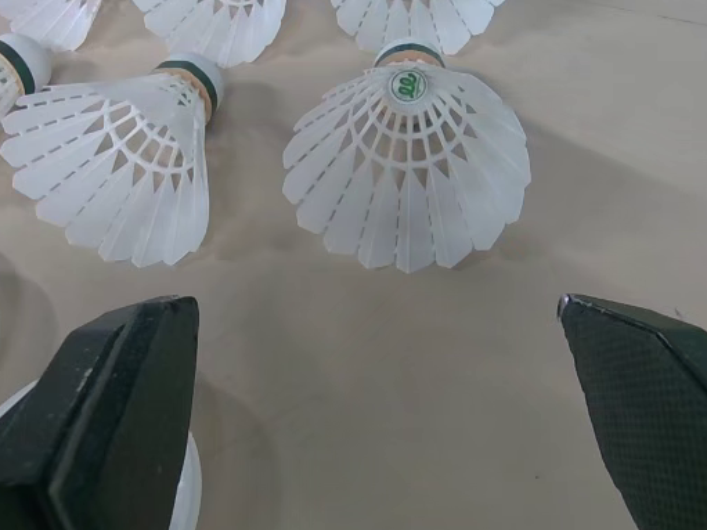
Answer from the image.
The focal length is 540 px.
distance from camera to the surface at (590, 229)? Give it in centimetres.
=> Roughly 15.9 cm
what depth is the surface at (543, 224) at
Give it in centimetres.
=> Roughly 16.1 cm
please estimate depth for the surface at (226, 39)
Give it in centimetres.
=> Roughly 21.9 cm
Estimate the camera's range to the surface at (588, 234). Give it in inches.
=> Roughly 6.2 in
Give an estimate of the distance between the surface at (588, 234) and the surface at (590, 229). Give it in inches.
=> Roughly 0.1 in
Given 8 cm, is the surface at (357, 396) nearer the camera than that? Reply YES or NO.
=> NO
